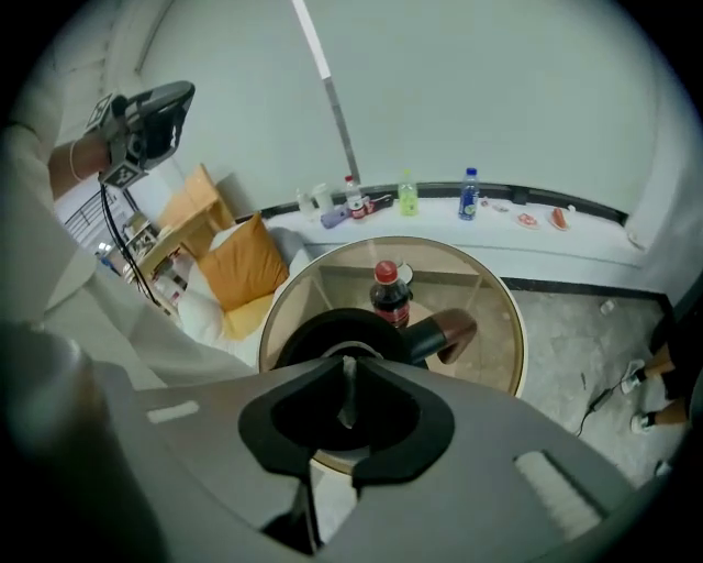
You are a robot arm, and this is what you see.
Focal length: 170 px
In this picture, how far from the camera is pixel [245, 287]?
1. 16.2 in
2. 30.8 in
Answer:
2
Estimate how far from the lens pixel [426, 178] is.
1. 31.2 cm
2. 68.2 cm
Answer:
2
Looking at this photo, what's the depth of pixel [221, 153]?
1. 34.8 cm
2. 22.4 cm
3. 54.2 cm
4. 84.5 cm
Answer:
4
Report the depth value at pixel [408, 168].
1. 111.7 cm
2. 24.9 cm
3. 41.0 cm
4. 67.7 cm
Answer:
4
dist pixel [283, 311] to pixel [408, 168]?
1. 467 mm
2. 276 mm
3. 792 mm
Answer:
3
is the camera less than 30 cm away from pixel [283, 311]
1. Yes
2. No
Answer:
2
